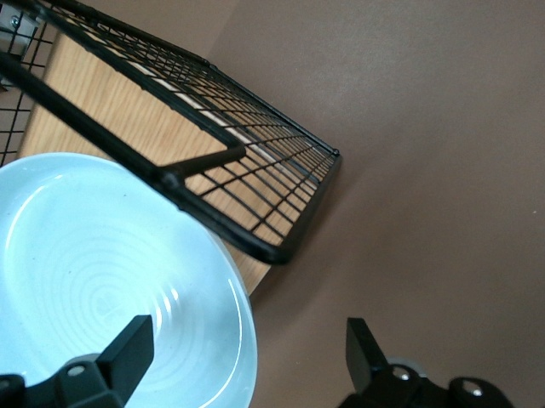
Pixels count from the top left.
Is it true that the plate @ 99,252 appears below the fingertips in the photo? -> No.
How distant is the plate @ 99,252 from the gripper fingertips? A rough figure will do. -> About 9 cm from the plate @ 99,252.
